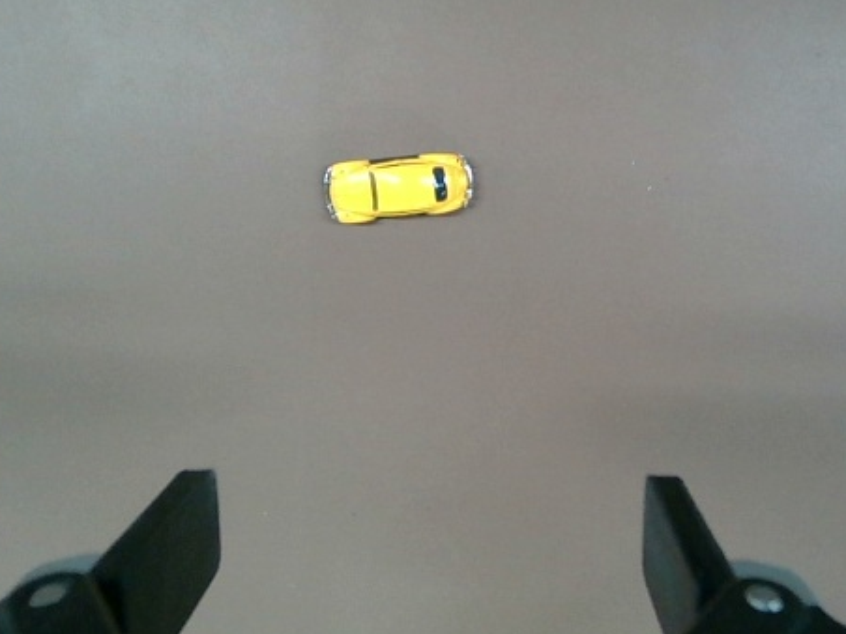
How much should the hand move in the plane normal to the approach direction to point right at the yellow beetle car (mm)?
75 mm left, 42 mm up.

Forward distance along the gripper's pointing direction, fingertips to the yellow beetle car (mm)?
384 mm.

